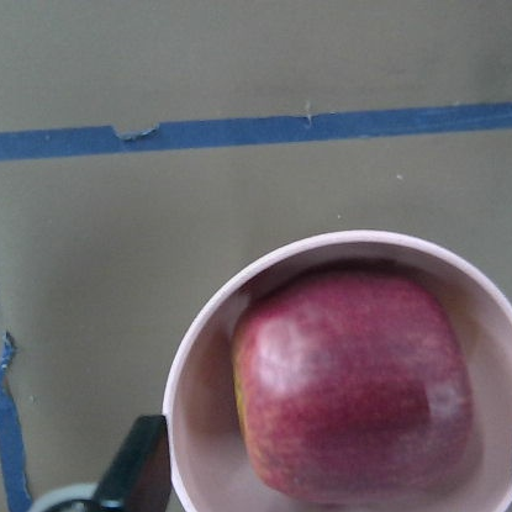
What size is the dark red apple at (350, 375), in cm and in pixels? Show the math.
True span ~ 7.1 cm
Edges: (337, 270), (366, 501)
Apparent span = sqrt((366 - 337)**2 + (501 - 270)**2) = 233 px
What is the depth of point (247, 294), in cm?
17.9
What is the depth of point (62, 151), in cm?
20.9
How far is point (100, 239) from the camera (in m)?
0.216
